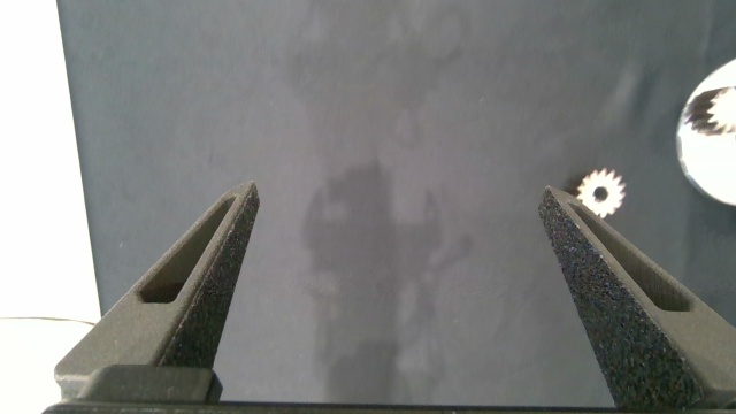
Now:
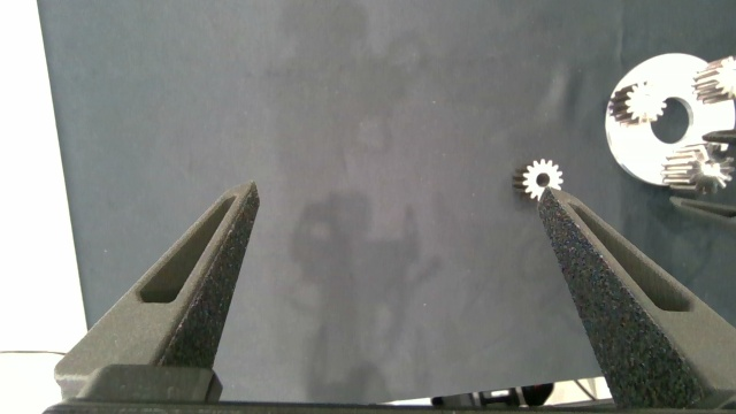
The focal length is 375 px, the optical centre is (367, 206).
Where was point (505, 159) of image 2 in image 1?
[558, 167]
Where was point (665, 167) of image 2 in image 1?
out of view
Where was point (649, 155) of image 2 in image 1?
[728, 171]
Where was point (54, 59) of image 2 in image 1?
[70, 36]
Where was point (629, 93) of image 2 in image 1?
[714, 99]
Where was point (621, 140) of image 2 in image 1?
[694, 151]
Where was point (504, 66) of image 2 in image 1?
[565, 60]
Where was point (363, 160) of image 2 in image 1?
[398, 161]
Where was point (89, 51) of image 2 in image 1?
[106, 29]
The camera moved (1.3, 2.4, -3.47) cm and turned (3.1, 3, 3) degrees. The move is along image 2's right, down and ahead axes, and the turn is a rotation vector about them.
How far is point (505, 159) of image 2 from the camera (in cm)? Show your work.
Match in image 1: (558, 167)
Lens distortion: small
Corrected for the turn = (558, 167) rotated by (-3.1, -3, -3) degrees = (531, 179)
Shift in x = 531 - 505 = 26 px
Pixels from centre = 531 - 367 = 164 px
Depth = (focal length * move right - pixels from centre * move ahead) / shift = (375 * 1.3 - 164 * (-3.47)) / 26 = (487.5 - (-569.08)) / 26 = 1056.58 / 26 = 40.6 cm
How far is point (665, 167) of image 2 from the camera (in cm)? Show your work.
Match in image 1: out of view, so can't triangulate
Depth by eye: about 40.5 cm
